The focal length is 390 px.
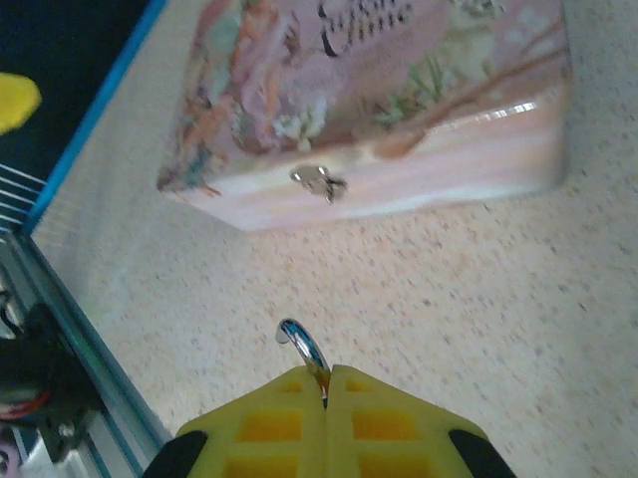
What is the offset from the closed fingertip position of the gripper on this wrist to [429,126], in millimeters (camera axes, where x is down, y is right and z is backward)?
(-85, 46, -76)

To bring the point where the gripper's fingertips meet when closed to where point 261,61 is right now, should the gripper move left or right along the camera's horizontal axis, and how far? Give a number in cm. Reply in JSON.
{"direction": "left", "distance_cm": 3.9}

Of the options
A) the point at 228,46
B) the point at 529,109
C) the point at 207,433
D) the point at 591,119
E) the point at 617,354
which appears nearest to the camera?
the point at 207,433

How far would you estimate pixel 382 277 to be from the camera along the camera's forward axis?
25.3 centimetres

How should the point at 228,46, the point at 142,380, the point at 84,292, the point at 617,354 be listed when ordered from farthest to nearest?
the point at 84,292, the point at 142,380, the point at 228,46, the point at 617,354

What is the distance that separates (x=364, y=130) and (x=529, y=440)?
169 mm

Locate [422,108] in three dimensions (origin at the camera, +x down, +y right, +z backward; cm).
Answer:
(-6.1, 4.6, -17.5)

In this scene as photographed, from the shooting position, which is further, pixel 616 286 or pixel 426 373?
pixel 426 373

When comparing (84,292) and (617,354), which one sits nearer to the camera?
(617,354)

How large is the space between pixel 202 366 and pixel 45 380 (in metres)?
0.19

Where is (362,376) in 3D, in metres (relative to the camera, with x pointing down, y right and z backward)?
(0.029, 0.009, -0.083)

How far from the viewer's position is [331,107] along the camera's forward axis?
0.20 m

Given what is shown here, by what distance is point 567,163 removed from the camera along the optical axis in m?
0.21

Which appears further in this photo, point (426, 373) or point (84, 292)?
point (84, 292)

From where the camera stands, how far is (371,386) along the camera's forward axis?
7.9 cm

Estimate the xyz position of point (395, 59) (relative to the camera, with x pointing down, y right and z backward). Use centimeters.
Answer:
(-9.1, 3.7, -19.2)

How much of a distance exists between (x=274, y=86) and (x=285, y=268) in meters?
0.13

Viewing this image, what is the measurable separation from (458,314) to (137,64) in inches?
22.46

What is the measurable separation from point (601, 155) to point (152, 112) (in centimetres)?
47.5

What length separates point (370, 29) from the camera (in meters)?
0.21

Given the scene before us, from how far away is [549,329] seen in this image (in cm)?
19.5

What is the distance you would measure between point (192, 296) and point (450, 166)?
245 mm

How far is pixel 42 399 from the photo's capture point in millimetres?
374

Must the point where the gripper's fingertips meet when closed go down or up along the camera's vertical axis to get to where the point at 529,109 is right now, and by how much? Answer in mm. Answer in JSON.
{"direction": "up", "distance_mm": 87}

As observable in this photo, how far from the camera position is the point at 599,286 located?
19.0 centimetres

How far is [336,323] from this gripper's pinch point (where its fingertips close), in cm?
16.8

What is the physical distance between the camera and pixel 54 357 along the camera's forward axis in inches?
15.57
